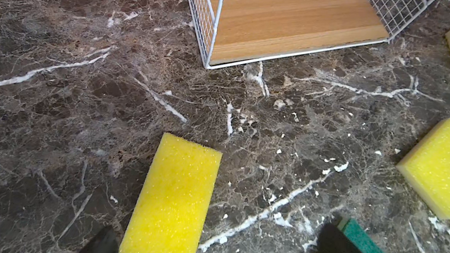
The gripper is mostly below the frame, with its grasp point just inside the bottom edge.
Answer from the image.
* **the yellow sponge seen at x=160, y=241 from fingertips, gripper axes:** 0.049 m to the left, 0.137 m down, 0.095 m forward
